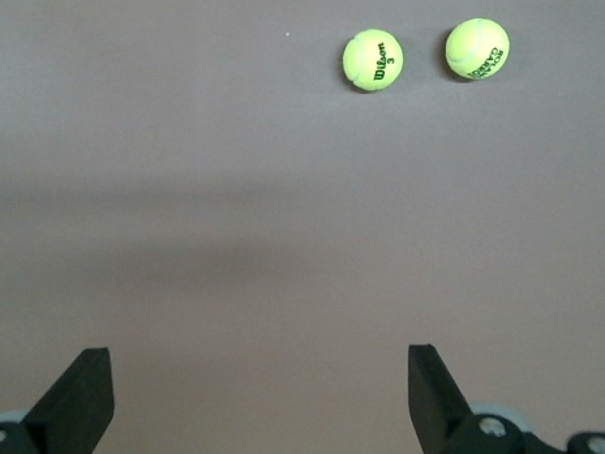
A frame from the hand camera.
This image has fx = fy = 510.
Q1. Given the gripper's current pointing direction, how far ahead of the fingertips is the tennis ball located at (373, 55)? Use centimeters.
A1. 41.0 centimeters

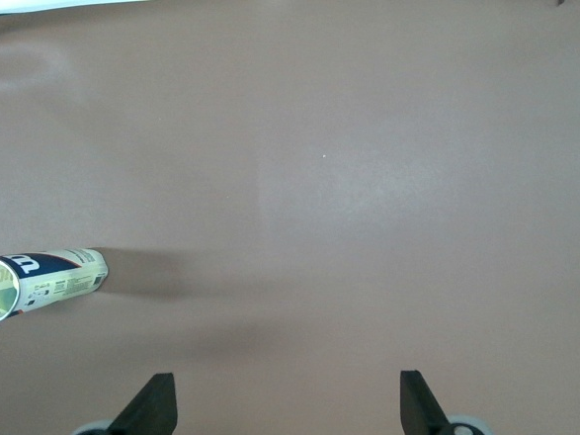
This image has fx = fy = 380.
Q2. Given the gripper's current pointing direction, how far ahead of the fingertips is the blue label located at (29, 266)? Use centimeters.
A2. 29.8 centimeters

